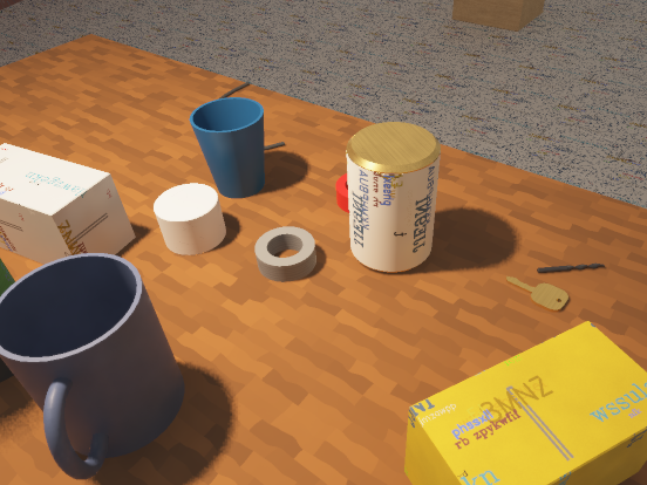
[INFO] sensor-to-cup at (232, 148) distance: 516 millimetres
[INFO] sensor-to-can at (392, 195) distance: 406 millimetres
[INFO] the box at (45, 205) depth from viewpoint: 445 millimetres
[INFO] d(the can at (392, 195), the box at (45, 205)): 283 millimetres
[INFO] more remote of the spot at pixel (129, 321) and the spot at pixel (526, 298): the spot at pixel (526, 298)
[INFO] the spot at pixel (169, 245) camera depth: 502 millimetres
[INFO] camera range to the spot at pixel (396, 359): 395 millimetres
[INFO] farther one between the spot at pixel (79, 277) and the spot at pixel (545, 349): the spot at pixel (79, 277)
